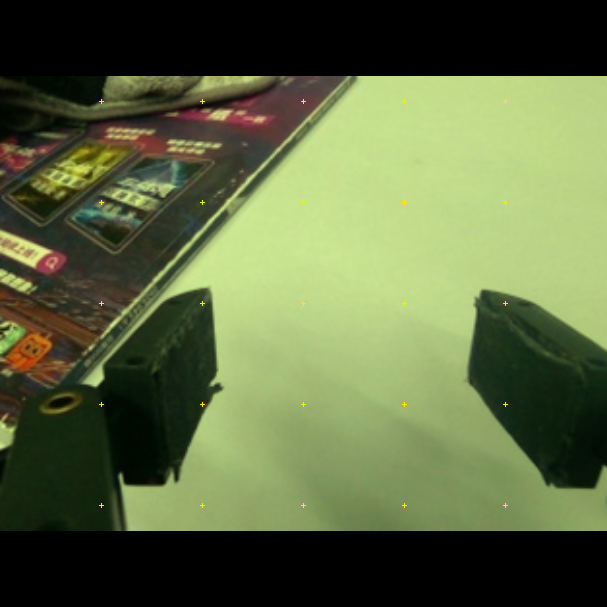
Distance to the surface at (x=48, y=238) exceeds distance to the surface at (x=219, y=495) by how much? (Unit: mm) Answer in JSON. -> {"estimate_mm": 67}
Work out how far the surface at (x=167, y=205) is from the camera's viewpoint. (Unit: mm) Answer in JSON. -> {"estimate_mm": 186}
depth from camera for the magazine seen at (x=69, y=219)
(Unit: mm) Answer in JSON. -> {"estimate_mm": 187}
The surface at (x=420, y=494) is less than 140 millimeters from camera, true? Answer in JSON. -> {"estimate": true}
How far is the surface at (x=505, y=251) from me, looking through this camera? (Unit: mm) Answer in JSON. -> {"estimate_mm": 159}
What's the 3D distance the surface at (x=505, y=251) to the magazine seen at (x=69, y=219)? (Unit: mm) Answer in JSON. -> {"estimate_mm": 188}
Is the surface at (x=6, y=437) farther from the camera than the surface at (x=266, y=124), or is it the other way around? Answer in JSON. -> {"estimate": "surface at (x=266, y=124)"}
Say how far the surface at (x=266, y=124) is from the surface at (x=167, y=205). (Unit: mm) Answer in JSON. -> {"estimate_mm": 76}
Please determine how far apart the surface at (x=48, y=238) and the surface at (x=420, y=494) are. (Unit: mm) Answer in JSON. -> {"estimate_mm": 178}
